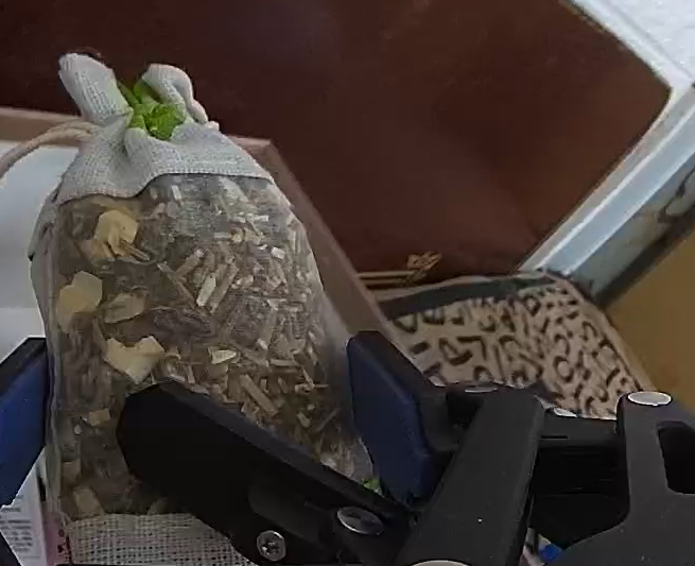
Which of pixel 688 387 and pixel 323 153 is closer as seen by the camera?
pixel 323 153

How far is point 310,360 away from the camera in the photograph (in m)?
0.14

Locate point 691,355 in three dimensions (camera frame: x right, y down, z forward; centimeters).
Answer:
(63.0, 14.7, 135.3)

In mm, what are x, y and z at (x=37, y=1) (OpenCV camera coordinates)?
(-94, -86, 220)

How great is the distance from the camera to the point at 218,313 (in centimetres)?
13.5

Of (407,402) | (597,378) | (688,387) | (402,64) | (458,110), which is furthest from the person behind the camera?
(688,387)

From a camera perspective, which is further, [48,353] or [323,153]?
[323,153]

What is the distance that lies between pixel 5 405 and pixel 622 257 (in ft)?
4.36

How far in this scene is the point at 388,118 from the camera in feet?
1.30

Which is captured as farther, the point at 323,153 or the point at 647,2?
the point at 647,2

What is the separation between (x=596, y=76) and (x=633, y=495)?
19.05 inches

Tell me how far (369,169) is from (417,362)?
6.07 inches

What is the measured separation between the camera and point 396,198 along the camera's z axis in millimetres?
477

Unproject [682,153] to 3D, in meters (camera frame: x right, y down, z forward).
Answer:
(0.413, -0.142, 0.898)

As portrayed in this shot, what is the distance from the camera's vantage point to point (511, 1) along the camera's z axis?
37.7 centimetres

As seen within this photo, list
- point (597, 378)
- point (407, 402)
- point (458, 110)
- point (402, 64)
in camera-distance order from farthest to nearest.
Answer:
1. point (597, 378)
2. point (458, 110)
3. point (402, 64)
4. point (407, 402)

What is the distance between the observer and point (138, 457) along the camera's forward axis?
121 mm

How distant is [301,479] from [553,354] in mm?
614

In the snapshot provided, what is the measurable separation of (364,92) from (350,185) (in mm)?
73

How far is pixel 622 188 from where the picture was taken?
0.92 metres

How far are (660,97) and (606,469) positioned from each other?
0.60 metres

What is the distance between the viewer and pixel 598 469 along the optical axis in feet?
0.33

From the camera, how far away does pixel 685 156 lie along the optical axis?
90.4 cm
